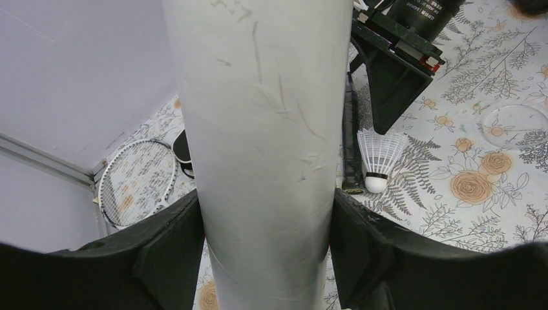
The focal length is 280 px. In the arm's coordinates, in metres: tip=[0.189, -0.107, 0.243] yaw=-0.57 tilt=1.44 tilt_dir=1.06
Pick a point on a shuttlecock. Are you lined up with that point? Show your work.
Shuttlecock: pixel (381, 146)
Going straight down, the gripper lands at: (271, 193)
Offset right in the image ≈ 0.059 m
Offset up in the image ≈ 0.130 m
Image right, in the arm's axes = (cos(yaw), sin(yaw)) = (cos(-0.57), sin(-0.57)) = (0.842, -0.540)
Image up, in the arm's axes = (-sin(yaw), cos(yaw)) = (0.540, 0.842)
Move = offset right × image right + offset up × image up = 0.059 × (0.842, -0.540) + 0.130 × (0.540, 0.842) = (0.120, 0.078) m
New position = tip + move = (0.189, -0.107) + (0.120, 0.078) = (0.309, -0.029) m
Distance to move = √(0.120² + 0.078²) = 0.143 m
Lined up (within 0.02 m)? 0.143 ≥ 0.02, so no
